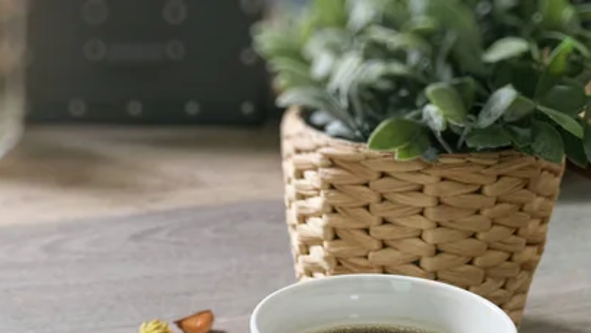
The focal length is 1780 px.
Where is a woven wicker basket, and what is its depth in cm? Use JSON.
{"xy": [416, 213], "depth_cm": 82.5}
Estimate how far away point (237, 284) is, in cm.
95.7
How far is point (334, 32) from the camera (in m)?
0.914
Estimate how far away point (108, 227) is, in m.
1.058
